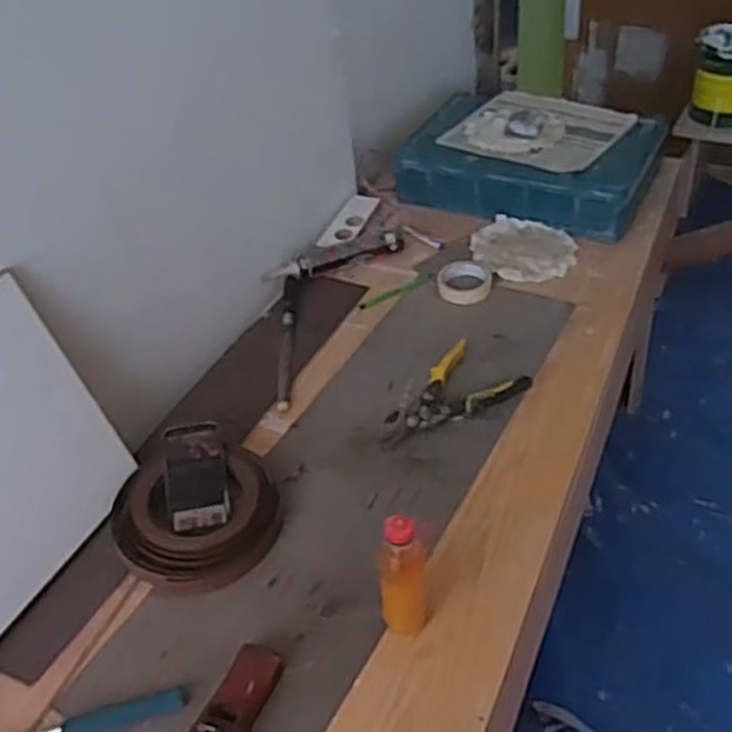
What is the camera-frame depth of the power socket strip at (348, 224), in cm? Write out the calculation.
Opposite edges: (367, 194), (326, 247)
Actual size across the view ≈ 13.2 cm
Size in pixels = √((367 - 326)² + (247 - 194)²) = 67 px
Focal length ≈ 840 px
Distance = focal length × actual size / size in pixels = 840 × 13.2 / 67 = 165.5 cm
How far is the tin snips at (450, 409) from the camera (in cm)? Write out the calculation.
Opposite edges: (386, 442), (530, 374)
Actual size across the view ≈ 23.8 cm
Size in pixels = √((530 - 386)² + (442 - 374)²) = 159 px
Distance = focal length × actual size / size in pixels = 840 × 23.8 / 159 = 125.7 cm
